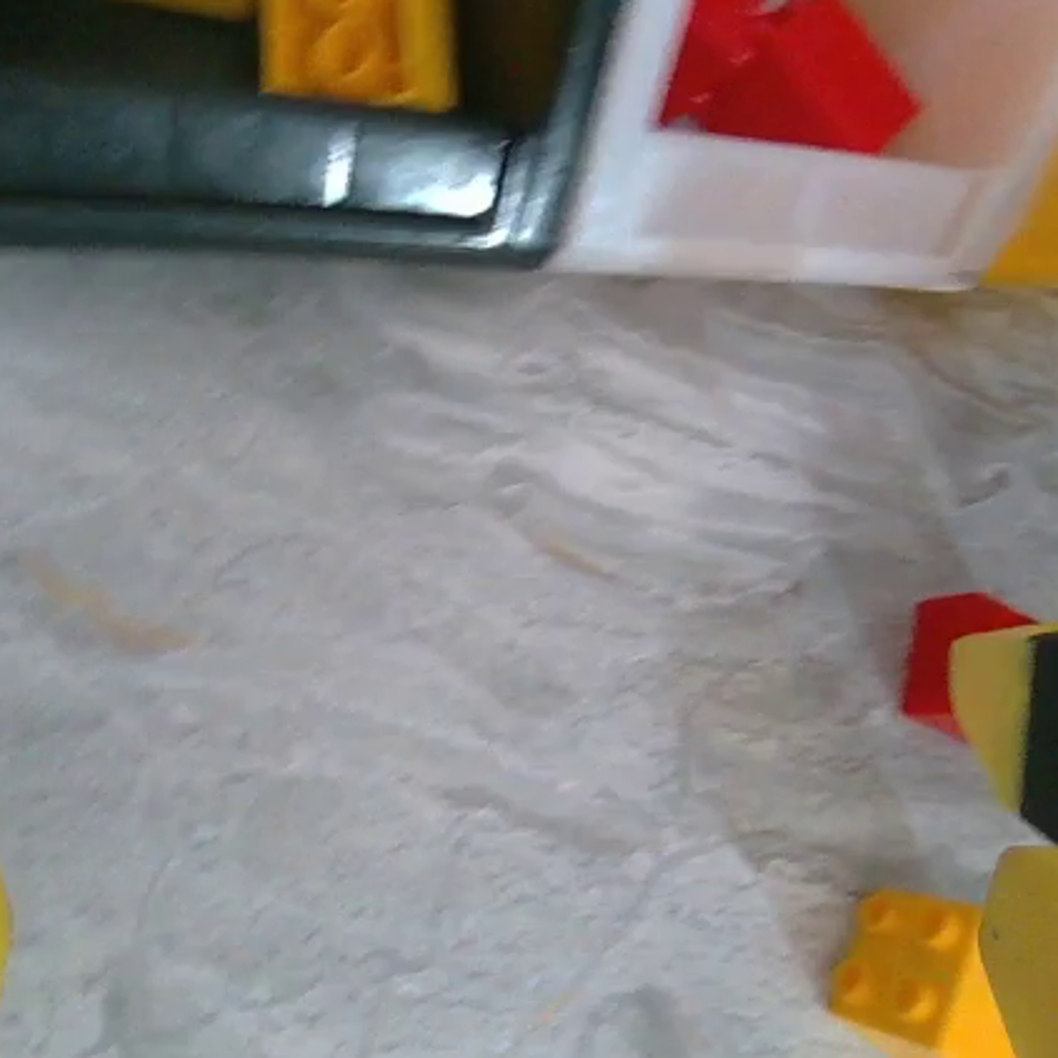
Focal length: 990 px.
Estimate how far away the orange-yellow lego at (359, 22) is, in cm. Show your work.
True span: about 3.8 cm
Edge pixels: (261, 22), (451, 22)
Span in the image = 451 - 261 = 190 px
Distance from the camera = focal length * true span / span in the image = 990 * 3.8 / 190 = 19.8 cm
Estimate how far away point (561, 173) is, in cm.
18.4
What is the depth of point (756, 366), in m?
0.251
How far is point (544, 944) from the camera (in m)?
0.199
